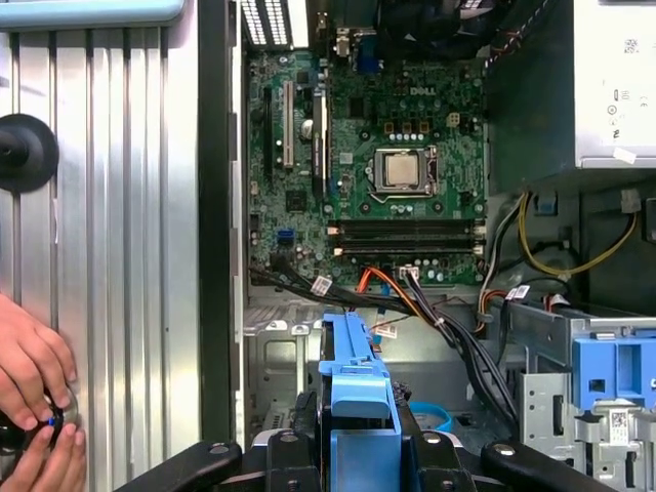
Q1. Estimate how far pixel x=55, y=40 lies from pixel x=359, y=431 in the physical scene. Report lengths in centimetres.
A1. 51.5cm.

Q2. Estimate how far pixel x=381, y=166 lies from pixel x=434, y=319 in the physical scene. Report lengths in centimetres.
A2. 16.1cm.

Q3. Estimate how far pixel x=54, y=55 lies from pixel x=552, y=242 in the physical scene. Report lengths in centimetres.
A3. 57.1cm.

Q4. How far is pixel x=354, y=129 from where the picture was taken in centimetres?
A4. 41.9cm.

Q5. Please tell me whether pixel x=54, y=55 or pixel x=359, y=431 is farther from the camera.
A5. Pixel x=54, y=55.

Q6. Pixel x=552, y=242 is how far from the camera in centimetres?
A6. 42.9cm.

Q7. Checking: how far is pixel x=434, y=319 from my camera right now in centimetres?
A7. 36.2cm.

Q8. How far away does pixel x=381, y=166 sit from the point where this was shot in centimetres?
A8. 41.4cm.

